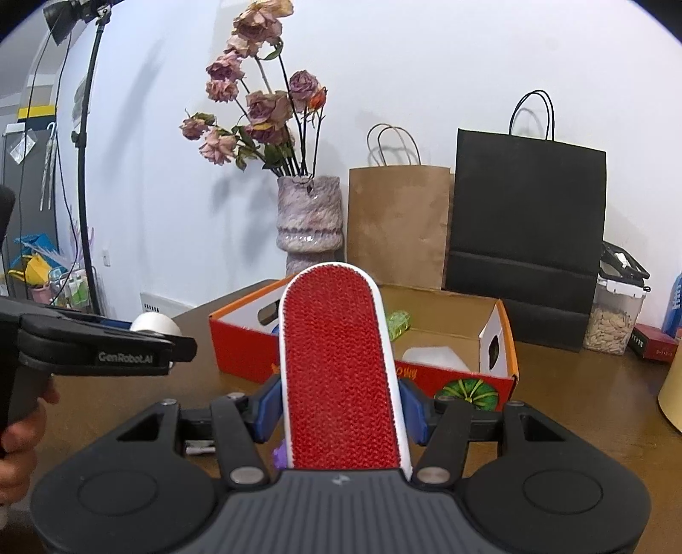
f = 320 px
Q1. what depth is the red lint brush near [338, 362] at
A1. about 129mm

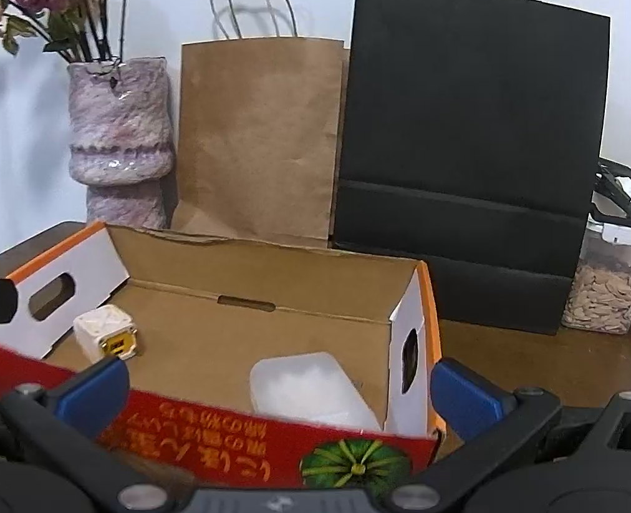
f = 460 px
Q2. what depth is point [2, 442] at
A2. about 71mm

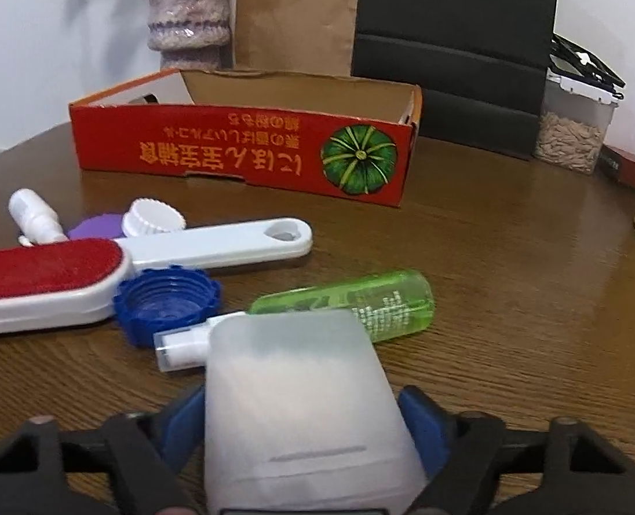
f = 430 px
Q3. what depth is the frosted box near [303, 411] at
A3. about 111mm

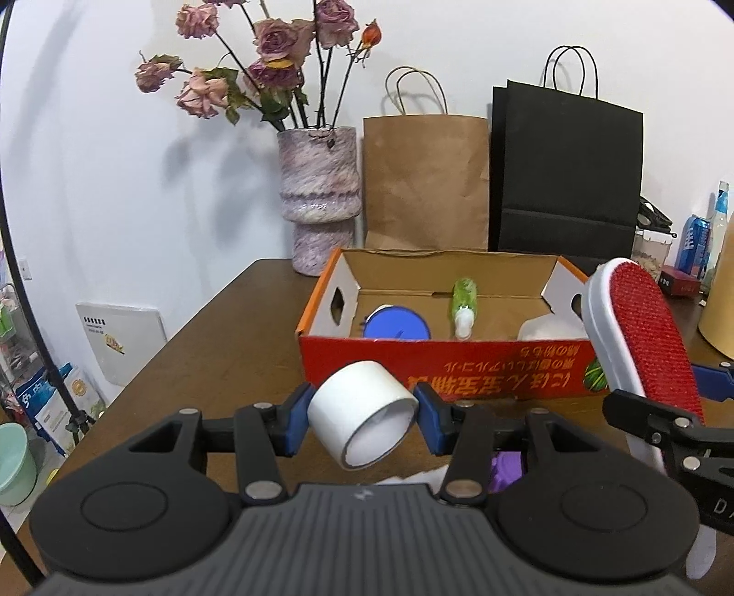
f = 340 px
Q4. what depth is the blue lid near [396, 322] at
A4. about 340mm

